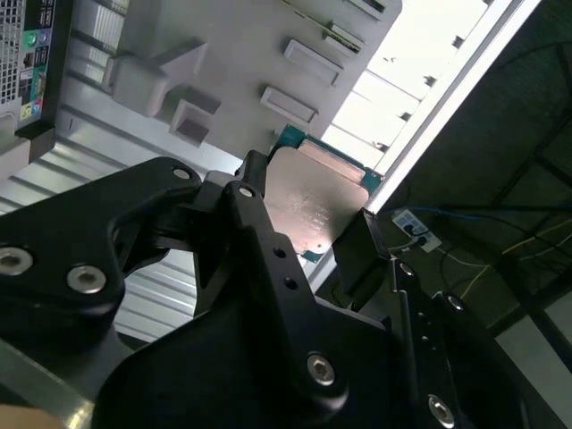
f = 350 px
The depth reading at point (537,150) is 1215 mm.
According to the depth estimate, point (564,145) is 1192 mm from the camera.
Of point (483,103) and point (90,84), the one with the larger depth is point (483,103).
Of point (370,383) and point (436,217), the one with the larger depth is point (436,217).
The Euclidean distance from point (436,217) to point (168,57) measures 1297 mm.
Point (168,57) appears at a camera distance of 254 mm.
